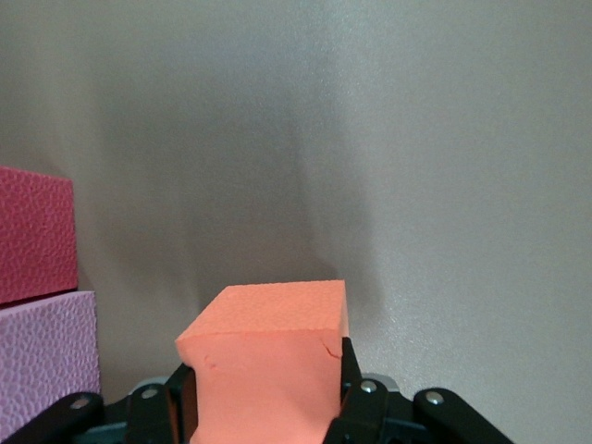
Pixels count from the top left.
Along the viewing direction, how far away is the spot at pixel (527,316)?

18.1cm

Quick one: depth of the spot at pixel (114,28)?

19.9cm

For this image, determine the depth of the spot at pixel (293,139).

19.1cm

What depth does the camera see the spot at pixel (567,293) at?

18.0cm

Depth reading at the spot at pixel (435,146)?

18.6cm

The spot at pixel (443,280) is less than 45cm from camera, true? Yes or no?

Yes

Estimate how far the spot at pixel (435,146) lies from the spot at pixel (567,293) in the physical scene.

10.0cm

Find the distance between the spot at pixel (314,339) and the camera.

11.9cm

